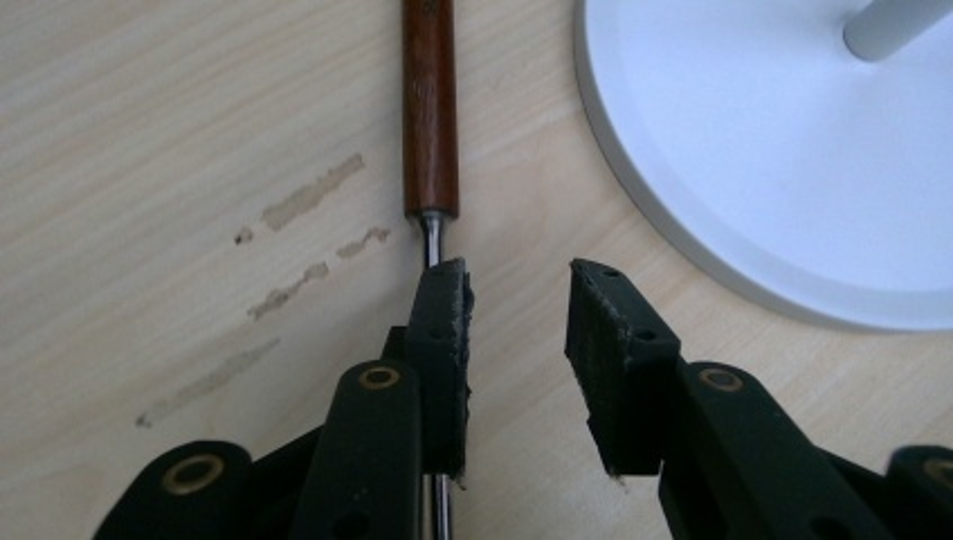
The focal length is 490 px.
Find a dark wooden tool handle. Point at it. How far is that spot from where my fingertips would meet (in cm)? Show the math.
Where the fingertips would meet: pixel (520, 298), depth ~ 11.2 cm
Dark wooden tool handle: pixel (432, 194), depth ~ 14.8 cm
Ahead = object depth - fingertip depth = 14.8 - 11.2 = 3.6 cm
Right of the fingertips ~ -2.3 cm
Down from the fingertips ~ -2.9 cm
Straight-line distance = sqrt(ahead**2 + right**2 + down**2) = sqrt(3.6**2 + (-2.3)**2 + (-2.9)**2) = 5.2 cm
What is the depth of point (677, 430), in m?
0.072
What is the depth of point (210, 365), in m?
0.150
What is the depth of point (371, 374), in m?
0.070
